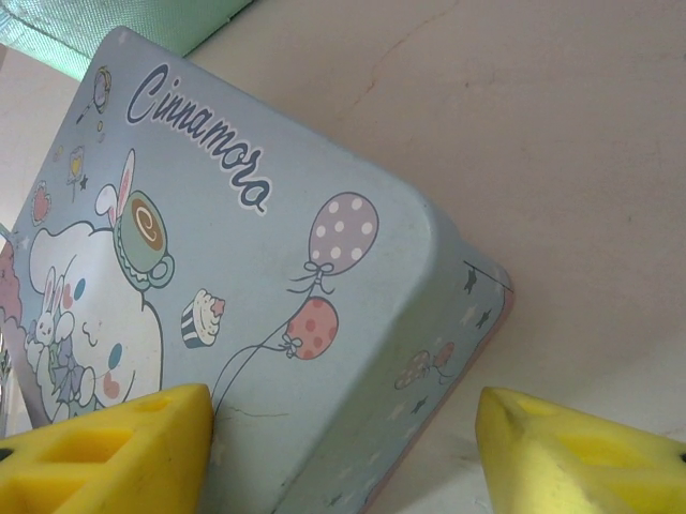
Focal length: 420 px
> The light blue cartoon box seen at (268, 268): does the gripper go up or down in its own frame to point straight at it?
up
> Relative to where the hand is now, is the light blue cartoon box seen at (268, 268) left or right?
left
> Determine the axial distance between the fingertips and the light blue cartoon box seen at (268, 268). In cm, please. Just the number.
1.0
